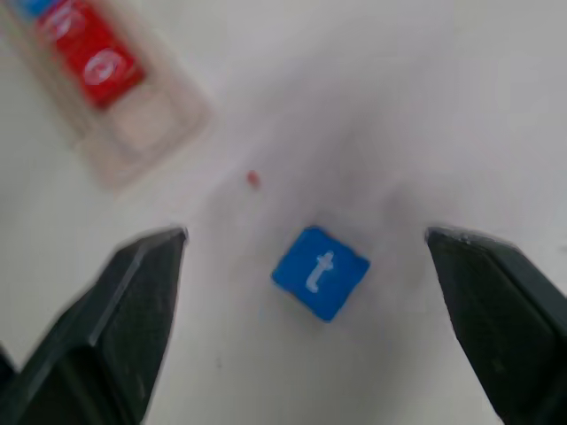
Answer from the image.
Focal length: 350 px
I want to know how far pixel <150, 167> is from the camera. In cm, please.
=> 16.8 centimetres.
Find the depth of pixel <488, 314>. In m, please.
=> 0.072 metres.
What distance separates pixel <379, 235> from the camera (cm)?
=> 14.3 centimetres.
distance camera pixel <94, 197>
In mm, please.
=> 169 millimetres.
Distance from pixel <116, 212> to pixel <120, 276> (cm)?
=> 11.1 centimetres.
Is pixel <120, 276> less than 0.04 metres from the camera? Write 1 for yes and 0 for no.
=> 0
